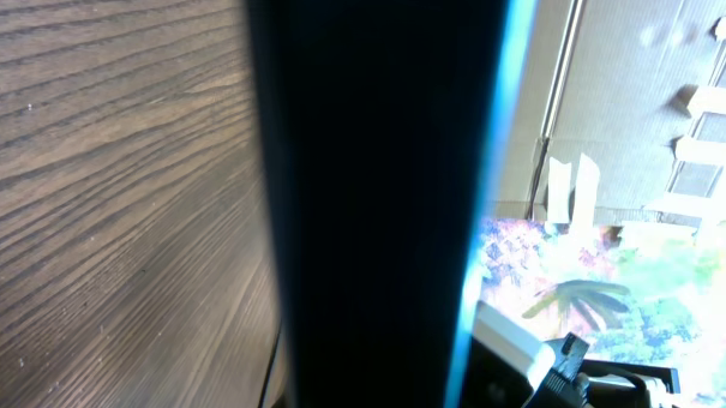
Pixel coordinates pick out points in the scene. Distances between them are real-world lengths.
the spot at (77, 311) to the spot at (561, 72) dist	0.921 metres
closer one (the spot at (639, 317), the spot at (77, 311))	The spot at (77, 311)
distance camera to the spot at (592, 276)	1.042 metres
the spot at (665, 151) z distance from camera	0.863 metres
the spot at (558, 157) camera range	0.908 metres
the spot at (561, 72) observed depth	0.828 metres
the spot at (606, 237) distance from viewpoint	0.983 metres
